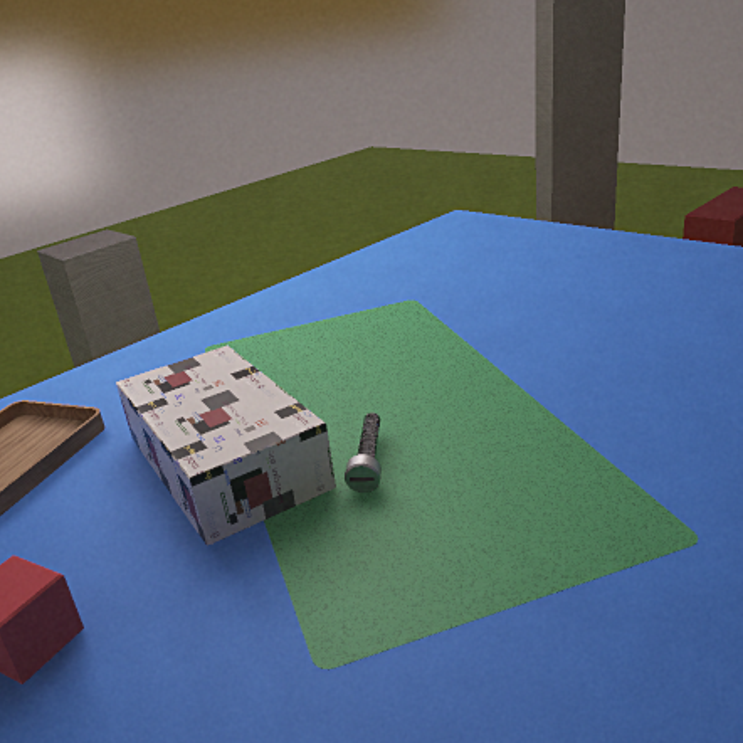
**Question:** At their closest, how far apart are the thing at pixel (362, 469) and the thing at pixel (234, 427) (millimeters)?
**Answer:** 7

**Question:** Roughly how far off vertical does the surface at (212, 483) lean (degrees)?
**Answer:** 0

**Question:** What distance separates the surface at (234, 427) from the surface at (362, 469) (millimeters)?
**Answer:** 84

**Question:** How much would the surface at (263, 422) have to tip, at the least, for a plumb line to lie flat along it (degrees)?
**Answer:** 90

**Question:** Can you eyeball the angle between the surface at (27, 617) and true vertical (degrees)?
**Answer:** 1

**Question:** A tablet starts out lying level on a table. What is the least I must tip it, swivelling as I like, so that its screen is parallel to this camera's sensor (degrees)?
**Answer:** 63

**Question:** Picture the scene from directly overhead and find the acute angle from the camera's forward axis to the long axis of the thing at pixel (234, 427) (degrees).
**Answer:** 30

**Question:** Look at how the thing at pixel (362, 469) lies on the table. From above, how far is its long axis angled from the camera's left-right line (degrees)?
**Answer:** 85

